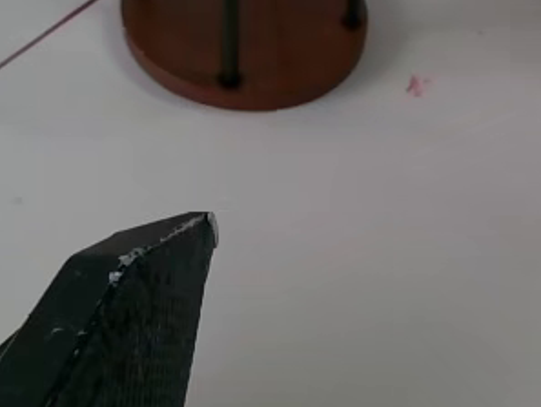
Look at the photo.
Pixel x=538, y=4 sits 32.6 cm from the camera.
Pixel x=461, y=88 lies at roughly 29.2 cm from the camera.
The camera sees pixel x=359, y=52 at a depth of 29.4 cm.
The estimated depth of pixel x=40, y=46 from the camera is 29.6 cm.
